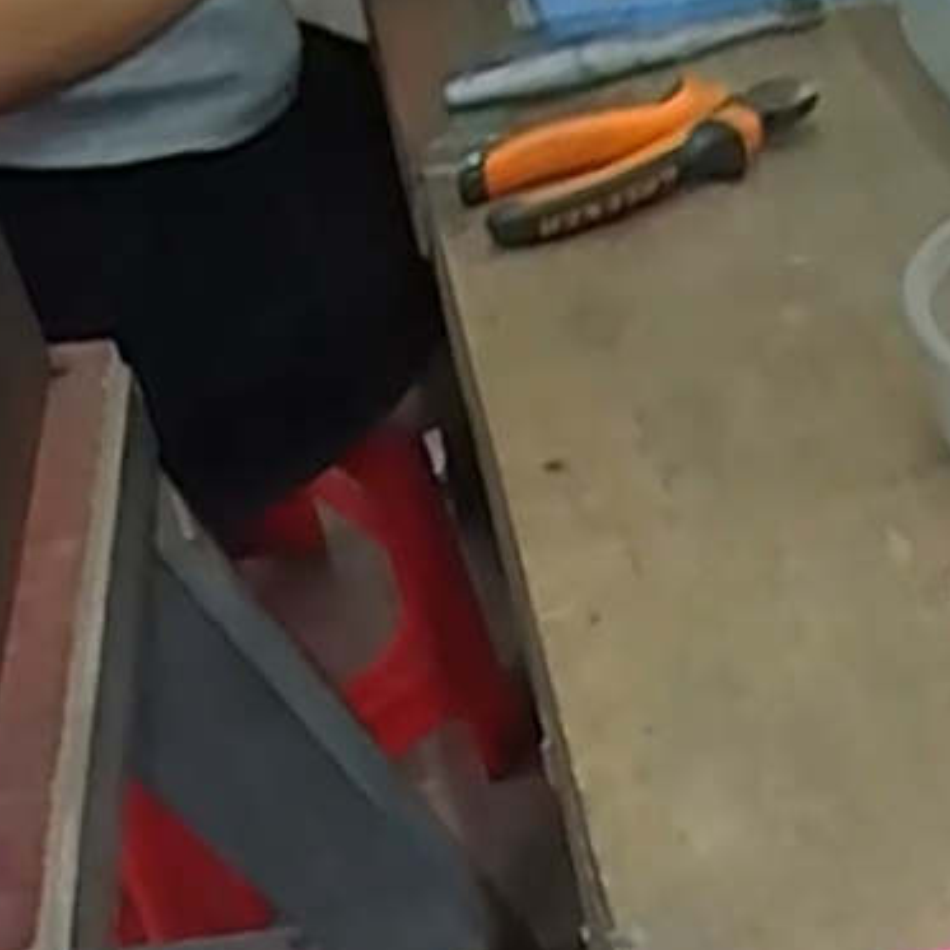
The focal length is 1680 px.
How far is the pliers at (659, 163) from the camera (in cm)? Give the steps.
Edges: (466, 206), (817, 88)
Real span across the line of sight ≈ 15.0 cm
Span in the image = √((817 - 466)² + (206 - 88)²) = 370 px
Distance from the camera = focal length × real span / span in the image = 1680 × 15.0 / 370 = 68.1 cm
